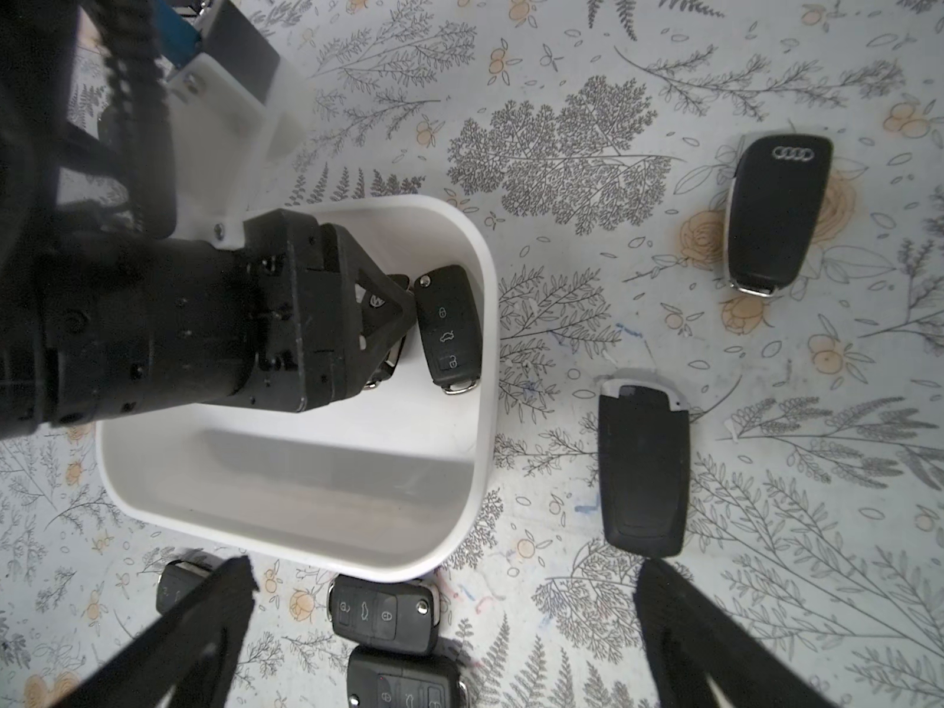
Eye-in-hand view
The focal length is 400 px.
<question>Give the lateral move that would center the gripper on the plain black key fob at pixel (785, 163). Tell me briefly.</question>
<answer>It comes to 154 mm right.</answer>
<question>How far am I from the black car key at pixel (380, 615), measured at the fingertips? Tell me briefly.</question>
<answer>About 153 mm.</answer>
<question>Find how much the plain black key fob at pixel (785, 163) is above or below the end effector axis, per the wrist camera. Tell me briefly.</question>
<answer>Around 80 mm up, I think.</answer>
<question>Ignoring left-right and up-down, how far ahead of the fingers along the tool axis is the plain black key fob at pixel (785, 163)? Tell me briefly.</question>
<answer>Still 136 mm.</answer>
